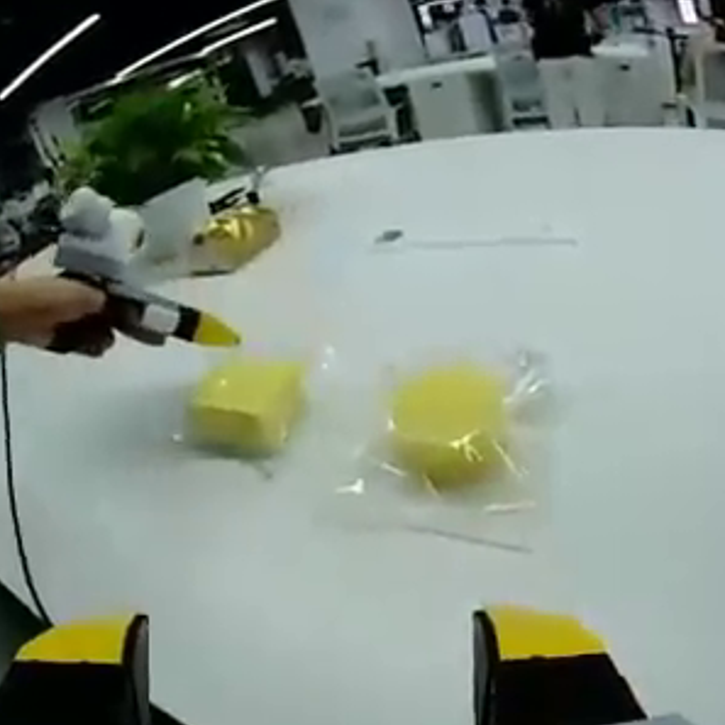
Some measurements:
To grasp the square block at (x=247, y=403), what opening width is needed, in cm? approximately 9.2 centimetres
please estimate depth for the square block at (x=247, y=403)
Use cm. approximately 39.5 centimetres
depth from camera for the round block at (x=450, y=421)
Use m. approximately 0.313 metres
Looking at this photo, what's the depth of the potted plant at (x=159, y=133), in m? approximately 0.799 metres
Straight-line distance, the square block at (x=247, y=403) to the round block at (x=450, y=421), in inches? approximately 6.2 inches
